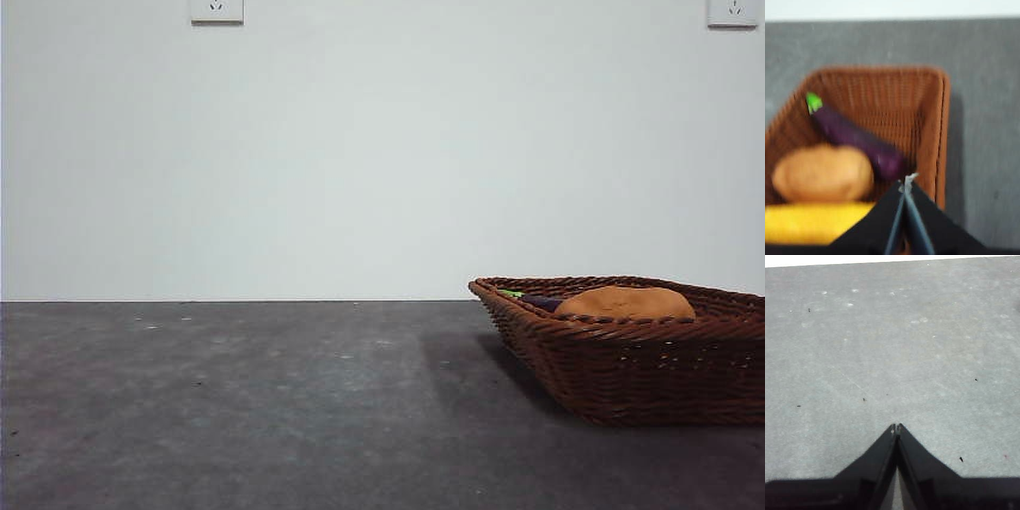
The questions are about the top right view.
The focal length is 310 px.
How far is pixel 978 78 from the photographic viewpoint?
49.6 cm

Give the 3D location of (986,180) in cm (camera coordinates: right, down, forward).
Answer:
(10.4, 5.9, 33.7)

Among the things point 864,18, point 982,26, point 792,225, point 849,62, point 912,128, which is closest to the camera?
point 792,225

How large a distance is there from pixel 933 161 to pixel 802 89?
207 millimetres

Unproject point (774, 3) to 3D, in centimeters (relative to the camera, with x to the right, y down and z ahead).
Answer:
(-27.6, -29.1, 74.4)

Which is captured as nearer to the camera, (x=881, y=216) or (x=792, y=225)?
(x=881, y=216)

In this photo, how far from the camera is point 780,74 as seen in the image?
0.561 meters

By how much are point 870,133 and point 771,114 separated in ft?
0.661

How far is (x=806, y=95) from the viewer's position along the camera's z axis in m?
0.398

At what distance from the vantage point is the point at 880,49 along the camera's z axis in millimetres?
609

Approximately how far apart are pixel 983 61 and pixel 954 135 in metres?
0.203

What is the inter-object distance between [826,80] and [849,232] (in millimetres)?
369

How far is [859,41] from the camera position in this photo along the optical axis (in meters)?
0.647

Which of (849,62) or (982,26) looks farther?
(982,26)

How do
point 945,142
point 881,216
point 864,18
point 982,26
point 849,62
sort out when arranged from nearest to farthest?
1. point 881,216
2. point 945,142
3. point 849,62
4. point 982,26
5. point 864,18

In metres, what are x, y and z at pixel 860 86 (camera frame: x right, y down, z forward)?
(-0.045, -0.057, 0.438)

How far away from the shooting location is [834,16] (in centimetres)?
74.6

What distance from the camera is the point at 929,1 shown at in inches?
27.21

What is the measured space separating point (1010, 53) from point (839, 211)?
43.2 centimetres

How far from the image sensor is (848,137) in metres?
0.335

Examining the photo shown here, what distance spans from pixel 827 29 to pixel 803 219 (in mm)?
539

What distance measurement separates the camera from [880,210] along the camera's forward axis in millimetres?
100

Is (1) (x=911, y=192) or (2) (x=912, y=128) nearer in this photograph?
(1) (x=911, y=192)
